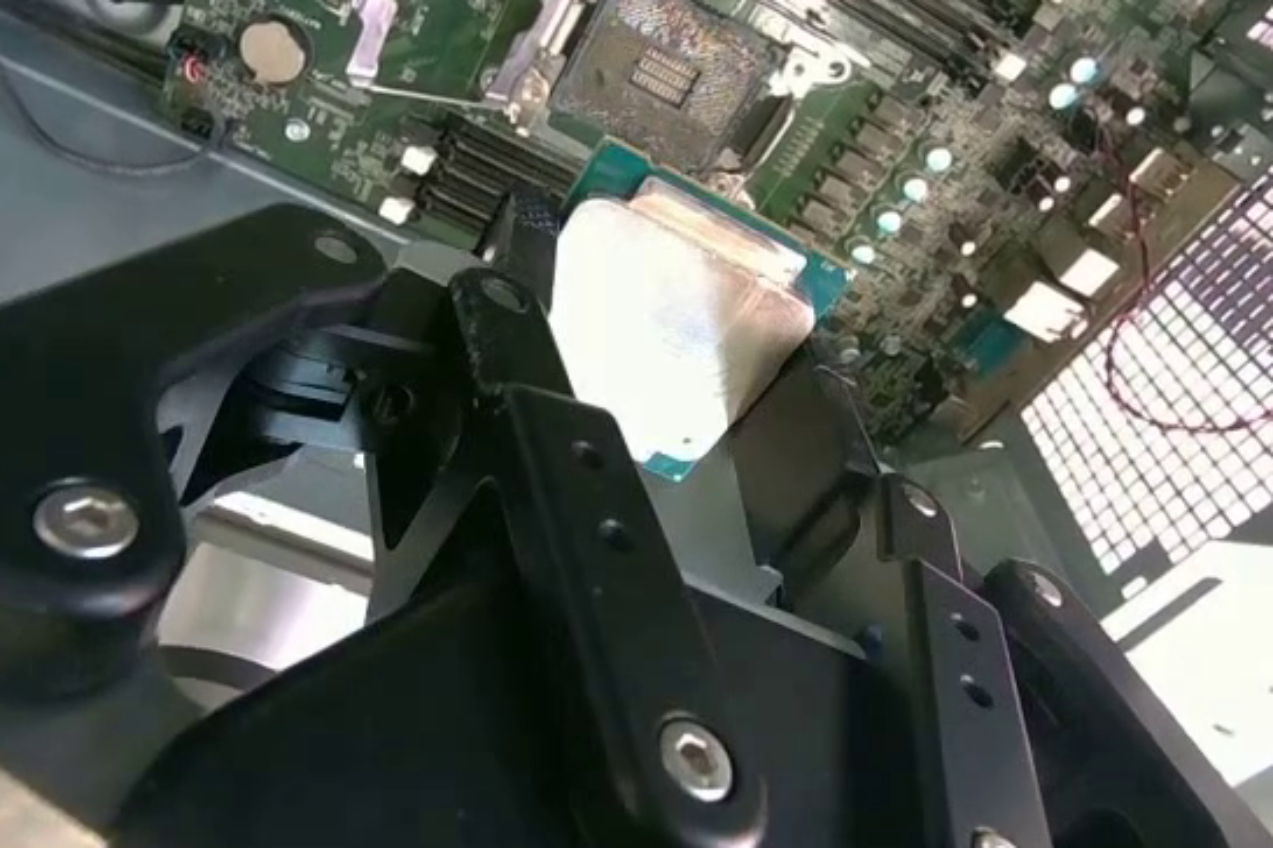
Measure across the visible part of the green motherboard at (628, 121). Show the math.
Actual size ≈ 32.4 cm
Edges: (178, 121), (1185, 121)
Apparent size = 1185 - 178 = 1007 px
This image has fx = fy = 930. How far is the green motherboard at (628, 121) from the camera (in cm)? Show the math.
Distance = focal length * actual size / apparent size = 930 * 32.4 / 1007 = 29.9 cm
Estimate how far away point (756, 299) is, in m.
0.141
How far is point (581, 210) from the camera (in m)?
0.132
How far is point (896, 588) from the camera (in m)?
0.098
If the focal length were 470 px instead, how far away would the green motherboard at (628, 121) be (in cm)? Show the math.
Distance = focal length * actual size / apparent size = 470 * 32.4 / 1007 = 15.1 cm
